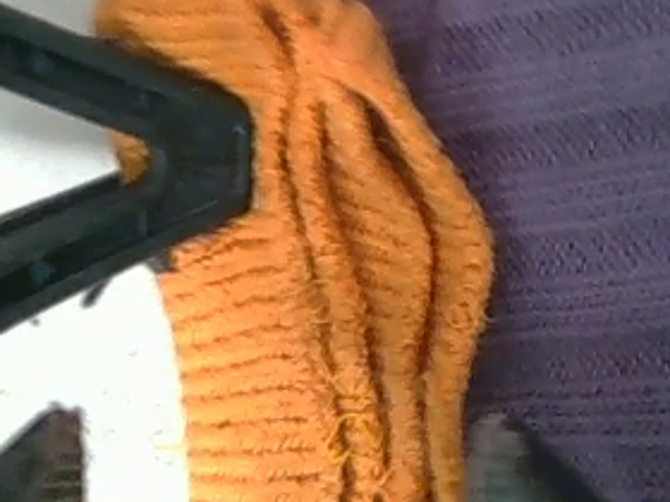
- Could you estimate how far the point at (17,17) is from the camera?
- 0.106 meters
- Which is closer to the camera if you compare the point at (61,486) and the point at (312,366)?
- the point at (61,486)
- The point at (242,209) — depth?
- 0.125 meters
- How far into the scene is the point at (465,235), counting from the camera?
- 0.115 meters
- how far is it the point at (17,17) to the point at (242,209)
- 0.038 meters
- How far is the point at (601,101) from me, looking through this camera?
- 0.112 meters
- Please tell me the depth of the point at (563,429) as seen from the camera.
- 0.122 meters
